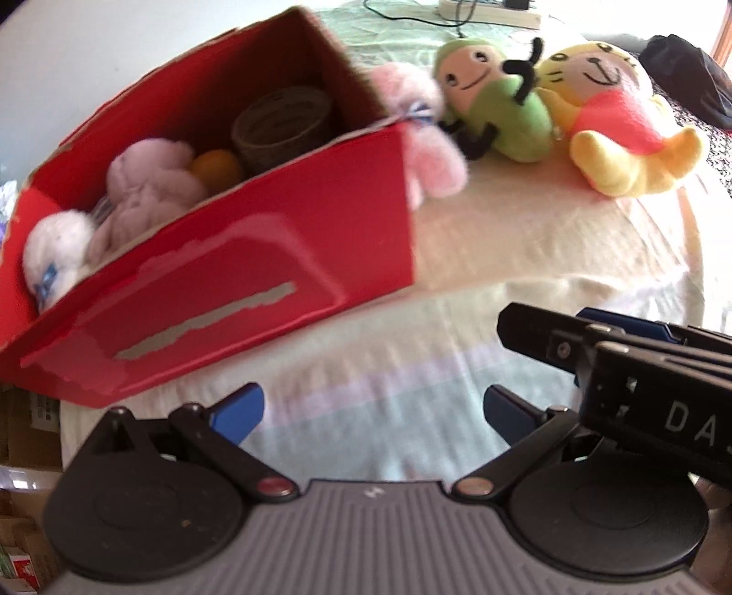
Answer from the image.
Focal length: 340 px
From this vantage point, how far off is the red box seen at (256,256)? 14 cm
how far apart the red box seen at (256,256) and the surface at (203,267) 2 cm
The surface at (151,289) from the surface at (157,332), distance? 4 cm
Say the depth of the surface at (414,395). 19 cm
